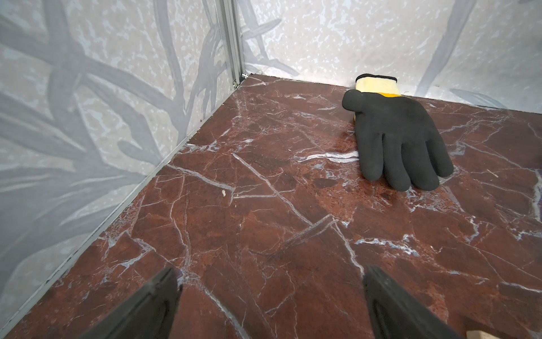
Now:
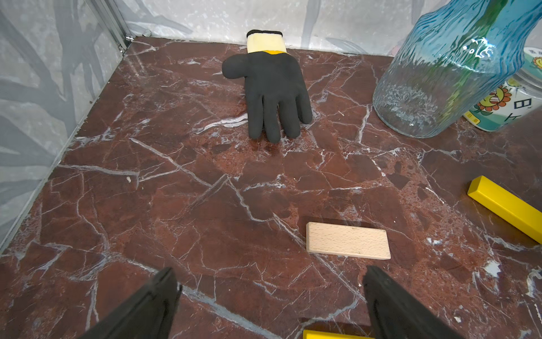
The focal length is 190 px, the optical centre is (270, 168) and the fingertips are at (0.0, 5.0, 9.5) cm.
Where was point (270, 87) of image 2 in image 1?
[391, 127]
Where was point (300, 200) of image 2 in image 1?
[446, 284]
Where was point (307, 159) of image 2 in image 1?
[449, 224]
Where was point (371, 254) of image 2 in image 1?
out of view
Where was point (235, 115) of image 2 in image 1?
[343, 150]
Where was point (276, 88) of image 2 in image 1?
[400, 129]
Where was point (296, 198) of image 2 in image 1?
[438, 279]
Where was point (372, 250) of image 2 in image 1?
out of view
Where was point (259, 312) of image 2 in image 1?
out of view
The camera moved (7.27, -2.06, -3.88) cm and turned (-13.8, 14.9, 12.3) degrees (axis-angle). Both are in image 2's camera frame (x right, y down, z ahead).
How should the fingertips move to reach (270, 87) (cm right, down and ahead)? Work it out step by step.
Match in image 1: (391, 127)
Lens distortion: small
Without the rotation = (391, 127) rotated by (13.8, -14.9, -12.3) degrees = (323, 64)
Parallax in x = 323 - 270 = 53 px
Pixels from centre = 323 - 270 = 53 px
Depth = (focal length * move right - pixels from centre * move ahead) / parallax = (190 * 7.27 - 53 * (-3.88)) / 53 = (1381.3 - (-205.64)) / 53 = 1586.94 / 53 = 29.9 cm
Right of the camera ≈ 0.1 cm
Down from the camera ≈ -11.9 cm
Offset = (right, down, depth) - fingertips = (0.1, -11.9, 29.9) - (0.0, 5.0, 9.5) = (0.1, -16.9, 20.4) cm
If I closed now, would that point be between the fingertips? no
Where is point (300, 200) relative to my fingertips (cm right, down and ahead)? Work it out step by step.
Match in image 1: (446, 284)
Lens distortion: small
Without the rotation = (446, 284) rotated by (13.8, -14.9, -12.3) degrees = (372, 190)
Parallax in x = 372 - 300 = 72 px
Pixels from centre = 372 - 270 = 102 px
Depth = (focal length * move right - pixels from centre * move ahead) / parallax = (190 * 7.27 - 102 * (-3.88)) / 72 = (1381.3 - (-395.76)) / 72 = 1777.06 / 72 = 24.7 cm
Right of the camera ≈ 3.9 cm
Down from the camera ≈ 3.9 cm
Offset = (right, down, depth) - fingertips = (3.9, 3.9, 24.7) - (0.0, 5.0, 9.5) = (3.9, -1.1, 15.2) cm
If I closed now, would that point be between the fingertips? no
